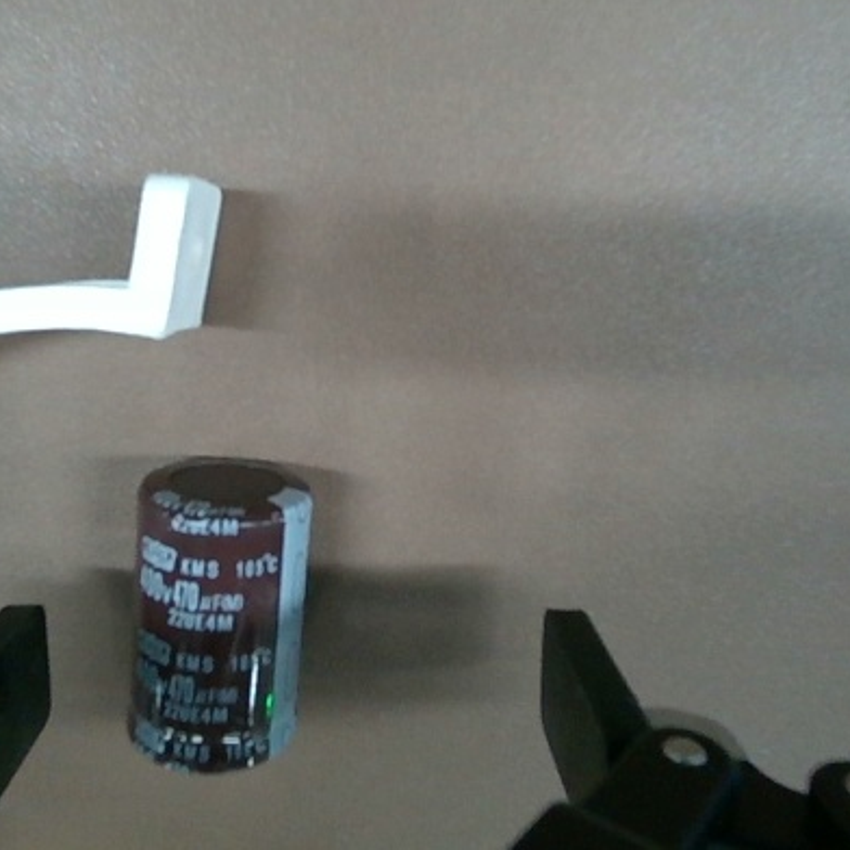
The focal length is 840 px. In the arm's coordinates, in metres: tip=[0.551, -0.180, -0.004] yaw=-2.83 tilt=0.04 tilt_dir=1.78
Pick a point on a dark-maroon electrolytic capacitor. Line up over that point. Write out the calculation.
Dark-maroon electrolytic capacitor: pixel (217, 614)
Spot straight below the gripper: (294, 656)
Error right in the picture ≈ -0.010 m
Error up in the picture ≈ 0.022 m
Picture right, in the arm's axes = (cos(yaw), sin(yaw)) = (cos(-2.83), sin(-2.83)) = (-0.952, -0.307)
Picture up, in the arm's axes = (-sin(yaw), cos(yaw)) = (0.307, -0.952)
Move = error right × picture right + error up × picture up = -0.010 × (-0.952, -0.307) + 0.022 × (0.307, -0.952) = (0.016, -0.018) m
Goal = tip + move = (0.551, -0.180) + (0.016, -0.018) = (0.567, -0.198) m
Length of the move = √(0.016² + (-0.018)²) = 0.024 m
Lined up before moving (within 0.02 m)? 0.024 ≥ 0.02, so no
